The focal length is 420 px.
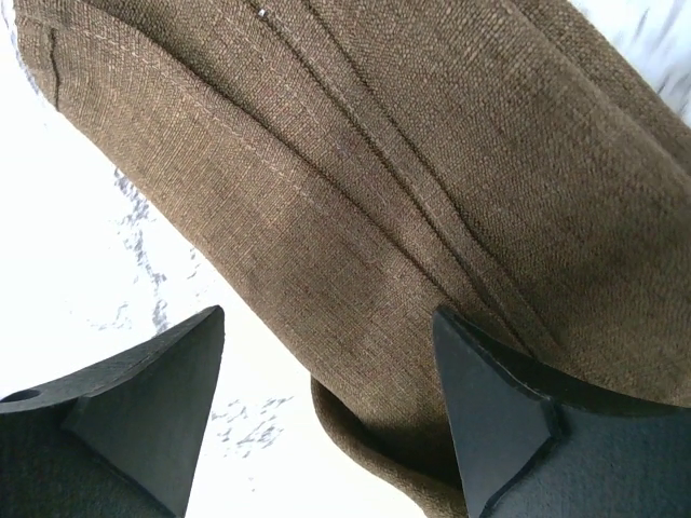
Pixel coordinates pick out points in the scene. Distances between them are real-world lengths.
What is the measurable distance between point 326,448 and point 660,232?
0.635 ft

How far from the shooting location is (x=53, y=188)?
0.801ft

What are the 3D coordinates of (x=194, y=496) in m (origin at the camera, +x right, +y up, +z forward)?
(-0.141, -0.213, 0.383)

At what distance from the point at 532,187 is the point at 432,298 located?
4.7cm

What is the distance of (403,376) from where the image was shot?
0.504ft

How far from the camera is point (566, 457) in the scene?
0.199 feet

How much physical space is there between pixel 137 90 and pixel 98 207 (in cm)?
11.9

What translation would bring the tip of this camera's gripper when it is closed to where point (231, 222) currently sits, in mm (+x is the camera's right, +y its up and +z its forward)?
(-35, 34, 1)

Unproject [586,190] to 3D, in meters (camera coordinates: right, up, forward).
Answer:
(0.058, 0.018, 0.103)

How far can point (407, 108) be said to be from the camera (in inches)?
4.45

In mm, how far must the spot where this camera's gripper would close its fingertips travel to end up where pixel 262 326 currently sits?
70

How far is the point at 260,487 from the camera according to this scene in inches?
11.91

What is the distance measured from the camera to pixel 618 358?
0.13 meters

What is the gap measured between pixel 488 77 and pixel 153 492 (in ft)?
0.40

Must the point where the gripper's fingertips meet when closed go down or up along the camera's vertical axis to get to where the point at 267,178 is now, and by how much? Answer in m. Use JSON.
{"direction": "up", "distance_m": 0.046}

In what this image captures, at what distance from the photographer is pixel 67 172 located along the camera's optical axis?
8.99 inches

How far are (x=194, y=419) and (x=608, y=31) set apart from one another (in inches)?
5.58

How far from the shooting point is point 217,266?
0.533ft

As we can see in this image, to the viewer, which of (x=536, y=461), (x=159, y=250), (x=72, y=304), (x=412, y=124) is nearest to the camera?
(x=536, y=461)

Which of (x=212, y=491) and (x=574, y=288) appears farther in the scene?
(x=212, y=491)

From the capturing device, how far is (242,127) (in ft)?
0.43

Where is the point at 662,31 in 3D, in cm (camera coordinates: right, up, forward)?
(6.7, 5.0, 9.0)

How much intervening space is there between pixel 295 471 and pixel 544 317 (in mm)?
201

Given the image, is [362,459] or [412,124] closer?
[412,124]

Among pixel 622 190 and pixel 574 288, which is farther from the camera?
pixel 574 288

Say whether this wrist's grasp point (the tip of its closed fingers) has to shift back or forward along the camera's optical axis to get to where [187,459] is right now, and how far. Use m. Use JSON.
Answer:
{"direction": "back", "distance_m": 0.036}

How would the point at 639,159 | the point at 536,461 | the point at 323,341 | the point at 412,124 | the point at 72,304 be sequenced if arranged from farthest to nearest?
the point at 72,304
the point at 323,341
the point at 412,124
the point at 639,159
the point at 536,461
